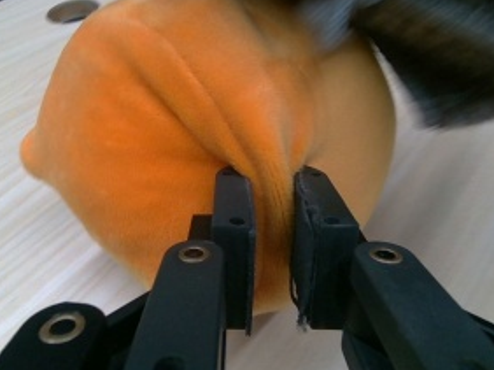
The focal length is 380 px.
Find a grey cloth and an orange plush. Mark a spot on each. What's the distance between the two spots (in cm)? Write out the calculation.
Grey cloth: pixel (482, 32), depth ≈ 9.6 cm
Orange plush: pixel (198, 86), depth ≈ 11.3 cm
Difference in the image plane ≈ 7.5 cm
Depth difference = 11.3 − 9.6 = 1.7 cm
Total distance = √(difference in the image plane² + depth difference²) = √(7.5² + 1.7²) = 7.7 cm
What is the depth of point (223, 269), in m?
0.067
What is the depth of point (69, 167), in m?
0.138
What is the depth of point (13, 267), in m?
0.186
